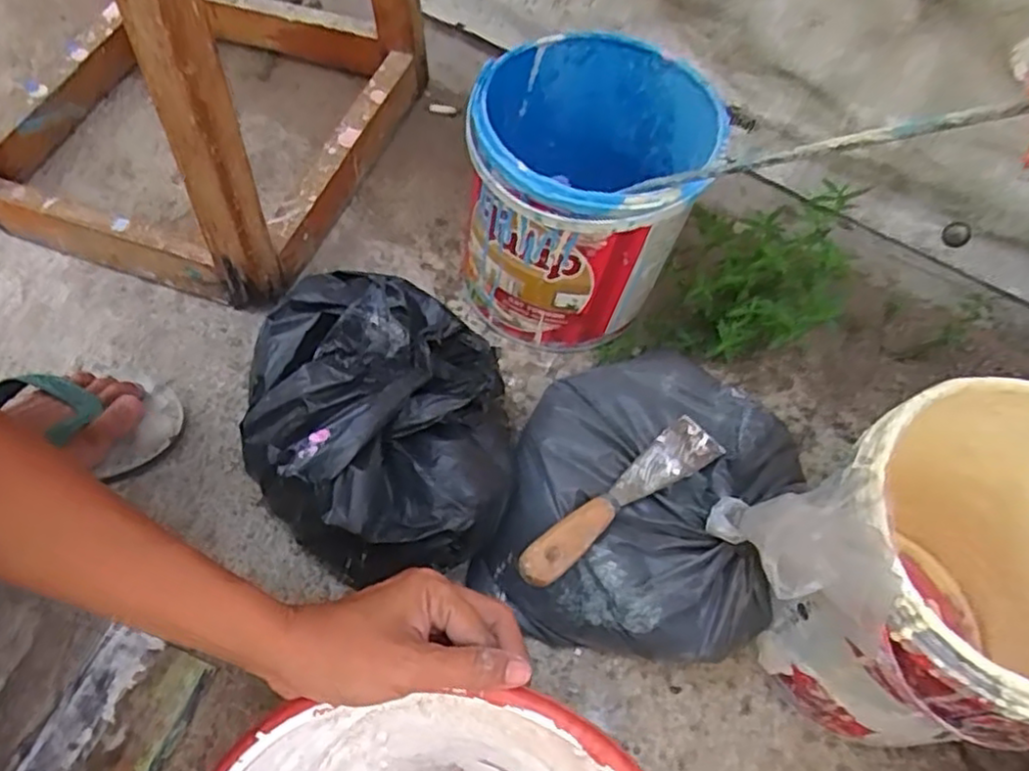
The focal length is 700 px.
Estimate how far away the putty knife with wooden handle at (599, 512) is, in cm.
47.2
